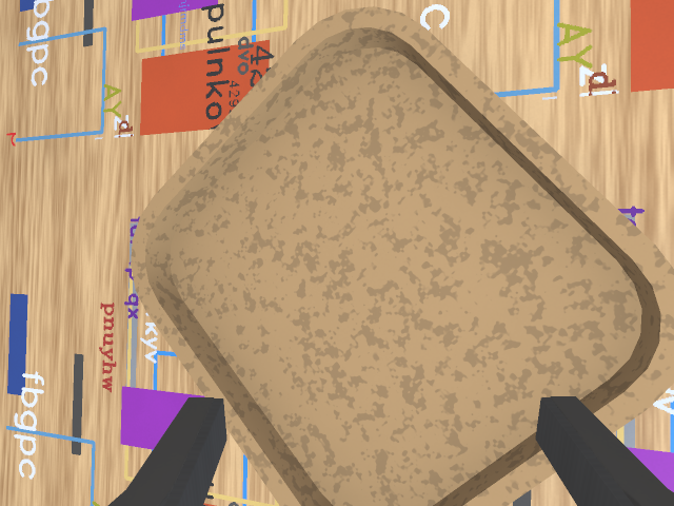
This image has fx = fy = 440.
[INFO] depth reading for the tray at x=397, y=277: 16.0 centimeters
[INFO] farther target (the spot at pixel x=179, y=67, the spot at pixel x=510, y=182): the spot at pixel x=179, y=67
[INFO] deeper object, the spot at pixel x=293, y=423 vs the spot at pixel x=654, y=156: the spot at pixel x=293, y=423
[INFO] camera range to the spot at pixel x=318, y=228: 17.0 centimeters
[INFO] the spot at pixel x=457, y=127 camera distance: 15.5 centimeters
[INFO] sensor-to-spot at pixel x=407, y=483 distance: 15.7 centimeters
